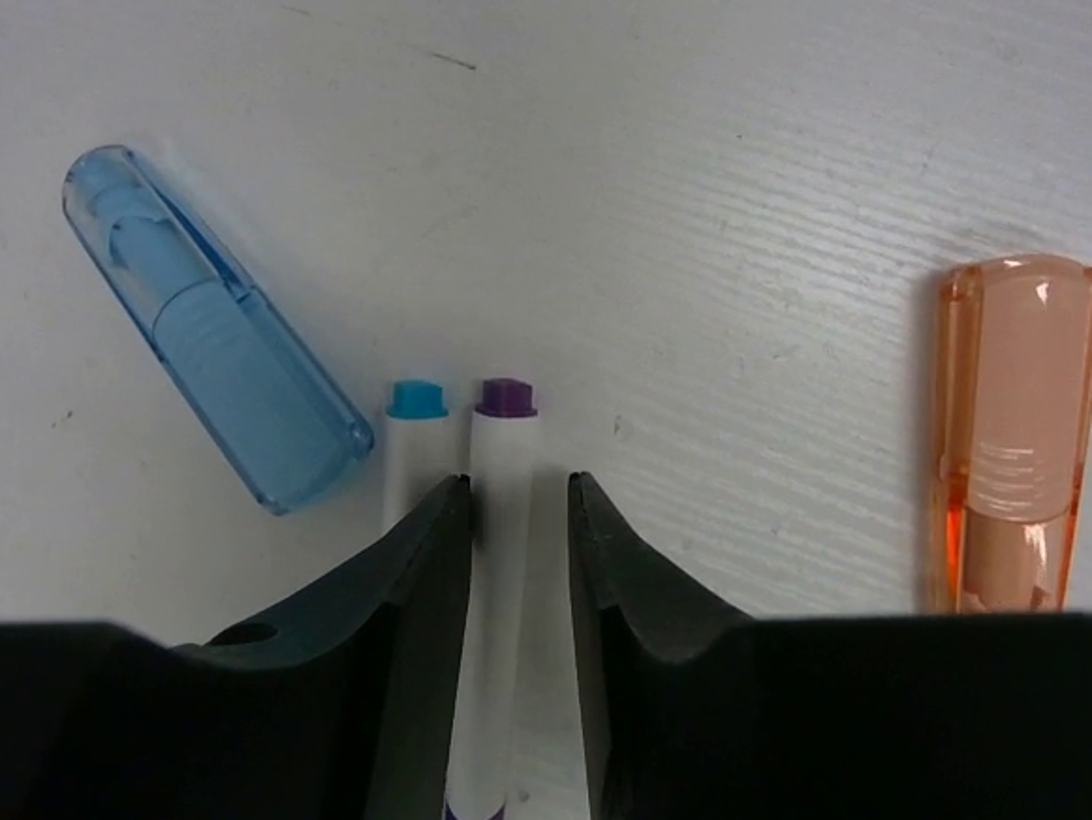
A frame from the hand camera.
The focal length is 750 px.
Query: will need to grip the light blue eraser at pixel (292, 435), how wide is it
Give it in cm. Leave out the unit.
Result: 2.4
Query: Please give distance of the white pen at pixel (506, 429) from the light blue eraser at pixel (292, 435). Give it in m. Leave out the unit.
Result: 0.043
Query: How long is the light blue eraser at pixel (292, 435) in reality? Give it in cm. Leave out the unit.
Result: 8.6
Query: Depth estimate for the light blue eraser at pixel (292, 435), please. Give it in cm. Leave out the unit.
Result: 14.8
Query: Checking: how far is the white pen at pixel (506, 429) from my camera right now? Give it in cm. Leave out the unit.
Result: 14.9
